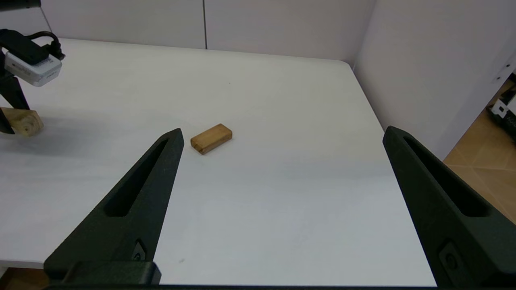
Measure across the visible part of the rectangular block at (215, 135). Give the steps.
True size ≈ 6.3 cm
Edges: (194, 148), (228, 128)
Size in the image = √((228 - 194)² + (148 - 128)²) = 39 px
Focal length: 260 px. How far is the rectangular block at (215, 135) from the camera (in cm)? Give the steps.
Depth = focal length · true size / size in the image = 260 · 6.3 / 39 = 42.0 cm
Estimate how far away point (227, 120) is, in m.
0.455
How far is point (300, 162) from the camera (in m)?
0.387
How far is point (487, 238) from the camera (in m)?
0.067
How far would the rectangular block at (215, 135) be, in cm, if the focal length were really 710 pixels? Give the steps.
Depth = focal length · true size / size in the image = 710 · 6.3 / 39 = 114.7 cm
